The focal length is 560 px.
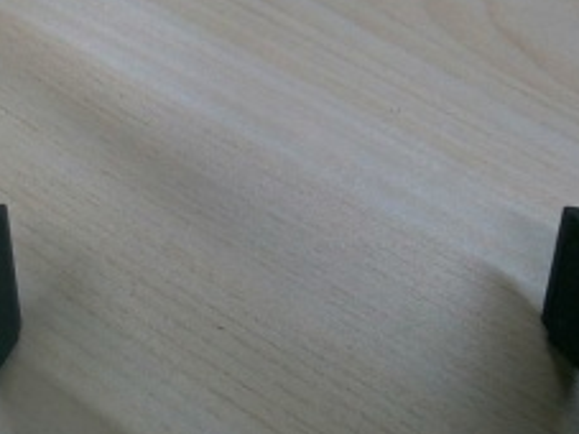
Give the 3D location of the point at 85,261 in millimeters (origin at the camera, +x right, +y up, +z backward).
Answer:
(-37, -8, -99)

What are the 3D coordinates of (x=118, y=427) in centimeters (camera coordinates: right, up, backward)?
(-2.8, -3.4, -8.9)

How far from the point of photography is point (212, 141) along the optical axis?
0.11 metres

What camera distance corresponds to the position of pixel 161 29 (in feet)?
0.40

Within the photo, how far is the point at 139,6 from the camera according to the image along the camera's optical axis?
0.12 m

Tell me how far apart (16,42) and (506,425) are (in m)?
0.12

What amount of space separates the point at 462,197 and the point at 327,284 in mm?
33

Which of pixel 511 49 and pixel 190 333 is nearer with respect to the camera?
pixel 190 333

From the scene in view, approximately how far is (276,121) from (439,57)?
0.04 metres

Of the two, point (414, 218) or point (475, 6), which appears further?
point (475, 6)

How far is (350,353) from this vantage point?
3.86 inches

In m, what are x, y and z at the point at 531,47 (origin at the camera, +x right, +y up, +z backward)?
(0.055, 0.039, -0.130)

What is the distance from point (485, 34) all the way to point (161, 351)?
0.328 feet

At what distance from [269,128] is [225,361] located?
0.156ft

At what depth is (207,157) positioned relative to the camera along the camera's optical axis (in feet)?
0.36

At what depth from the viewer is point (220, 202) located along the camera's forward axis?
0.11 metres

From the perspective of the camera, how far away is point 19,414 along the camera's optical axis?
0.288 feet

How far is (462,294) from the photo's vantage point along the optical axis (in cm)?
10.4

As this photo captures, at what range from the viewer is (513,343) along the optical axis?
10.2cm
